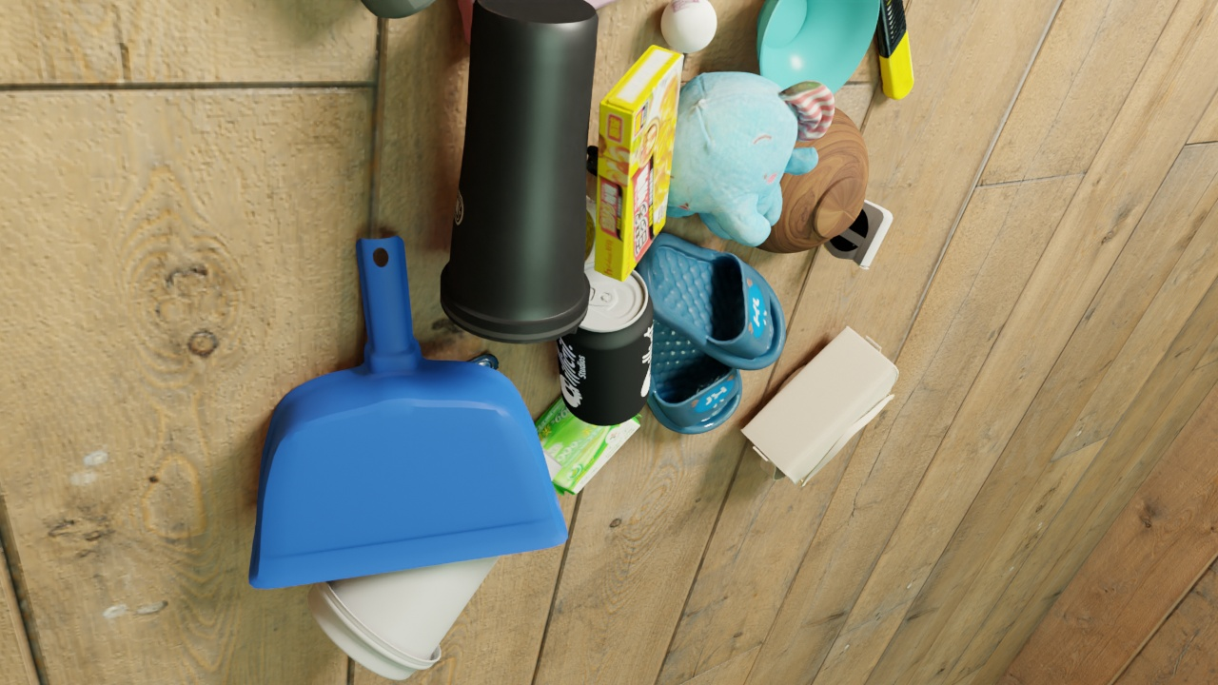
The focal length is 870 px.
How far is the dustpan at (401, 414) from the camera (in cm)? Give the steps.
Edge pixels: (394, 236), (394, 573)
Actual size across the line of sight: about 24.9 cm
Size in the image = 573 - 236 = 337 px
Distance from the camera = focal length * actual size / size in the image = 870 * 24.9 / 337 = 64.3 cm
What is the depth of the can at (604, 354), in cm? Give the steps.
Edge pixels: (587, 262), (582, 421)
Actual size across the line of sight: about 13.5 cm
Size in the image = sqrt((587 - 582)^2 + (421 - 262)^2) = 159 px
Distance from the camera = focal length * actual size / size in the image = 870 * 13.5 / 159 = 73.9 cm
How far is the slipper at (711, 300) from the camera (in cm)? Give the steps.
Edge pixels: (646, 253), (782, 347)
Actual size across the line of sight: about 15.2 cm
Size in the image = sqrt((782 - 646)^2 + (347 - 253)^2) = 165 px
Distance from the camera = focal length * actual size / size in the image = 870 * 15.2 / 165 = 80.1 cm
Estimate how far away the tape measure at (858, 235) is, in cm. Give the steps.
Edge pixels: (868, 200), (838, 258)
Actual size across the line of sight: about 6.6 cm
Size in the image = sqrt((868 - 838)^2 + (258 - 200)^2) = 65 px
Distance from the camera = focal length * actual size / size in the image = 870 * 6.6 / 65 = 88.3 cm
